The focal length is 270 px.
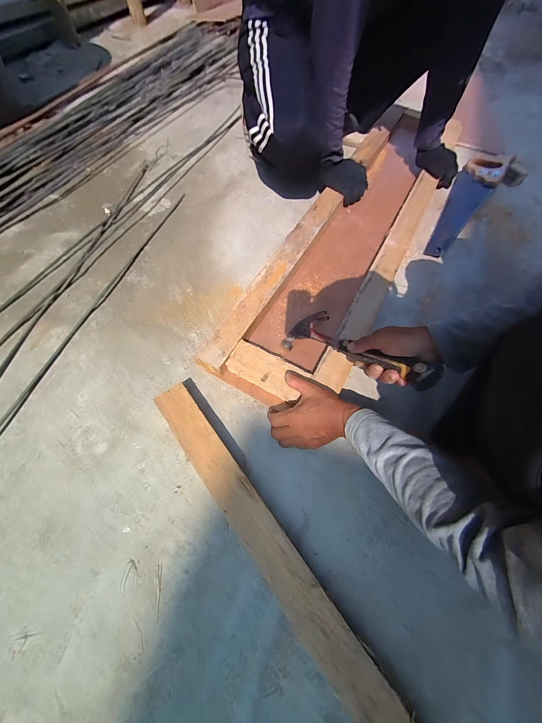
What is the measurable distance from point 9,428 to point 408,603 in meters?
0.700

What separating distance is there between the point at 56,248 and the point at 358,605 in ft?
3.199

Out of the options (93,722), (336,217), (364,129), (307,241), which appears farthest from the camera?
(364,129)

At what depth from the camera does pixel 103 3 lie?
142.1cm

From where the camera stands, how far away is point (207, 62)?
1.261m

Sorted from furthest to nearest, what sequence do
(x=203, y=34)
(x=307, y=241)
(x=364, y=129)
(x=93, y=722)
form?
(x=203, y=34), (x=364, y=129), (x=307, y=241), (x=93, y=722)

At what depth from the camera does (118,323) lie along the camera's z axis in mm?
585

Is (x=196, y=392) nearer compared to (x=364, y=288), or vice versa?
(x=196, y=392)

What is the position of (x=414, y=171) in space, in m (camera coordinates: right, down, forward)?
(0.452, -0.599, 0.850)

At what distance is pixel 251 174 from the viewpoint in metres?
0.866

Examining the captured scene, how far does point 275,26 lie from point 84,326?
0.808 metres

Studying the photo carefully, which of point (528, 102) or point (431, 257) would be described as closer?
point (431, 257)

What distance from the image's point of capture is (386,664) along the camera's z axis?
1.125 ft

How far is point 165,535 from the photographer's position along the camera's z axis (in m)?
0.411

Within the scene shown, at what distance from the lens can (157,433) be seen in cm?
47.6

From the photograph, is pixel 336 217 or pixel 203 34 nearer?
pixel 336 217

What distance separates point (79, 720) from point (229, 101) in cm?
176.8

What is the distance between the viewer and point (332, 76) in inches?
21.81

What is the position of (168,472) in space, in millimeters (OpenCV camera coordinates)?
(-171, 185, 449)

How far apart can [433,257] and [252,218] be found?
0.490 m

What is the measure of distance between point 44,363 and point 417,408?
716mm

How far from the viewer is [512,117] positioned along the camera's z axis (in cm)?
115.6

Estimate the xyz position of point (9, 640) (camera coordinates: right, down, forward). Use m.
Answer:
(-0.339, 0.362, 0.350)
